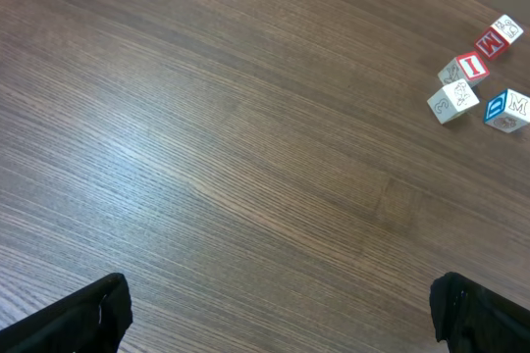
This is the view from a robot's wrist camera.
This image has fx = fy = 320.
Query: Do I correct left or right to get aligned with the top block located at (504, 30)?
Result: The top block located at (504, 30)? right.
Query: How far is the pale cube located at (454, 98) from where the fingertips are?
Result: 29.7 centimeters, roughly.
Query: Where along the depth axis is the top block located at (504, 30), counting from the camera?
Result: The camera is 35.0 centimeters from the top block located at (504, 30).
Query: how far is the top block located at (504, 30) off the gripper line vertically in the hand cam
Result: A correction of 6.5 centimeters up.
